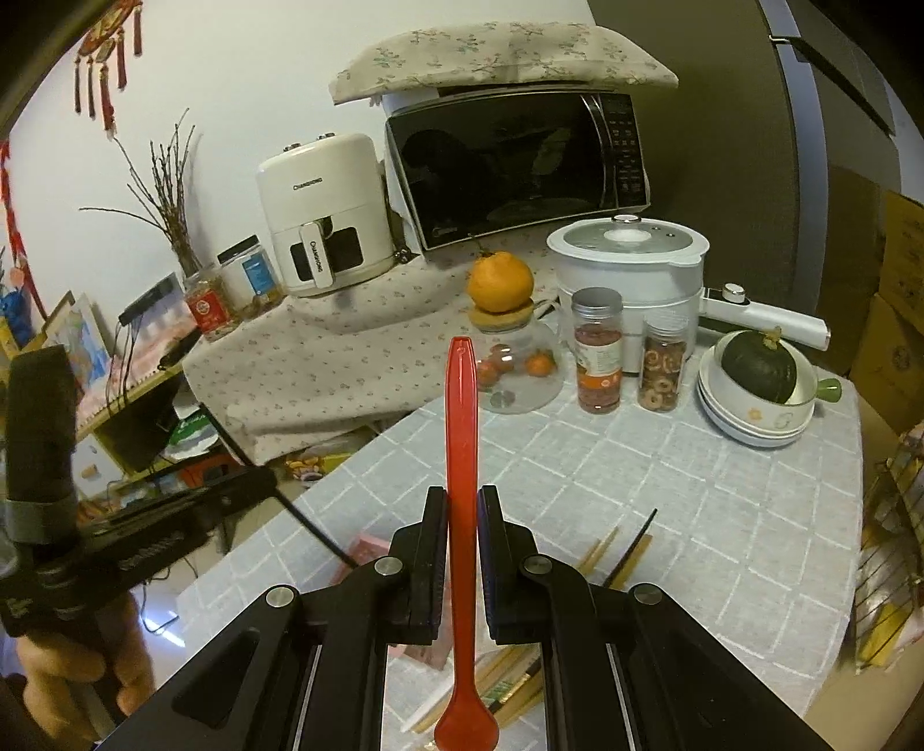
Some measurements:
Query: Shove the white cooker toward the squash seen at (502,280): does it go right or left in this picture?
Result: Left.
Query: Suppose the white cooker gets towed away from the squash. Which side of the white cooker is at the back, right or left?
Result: Left.
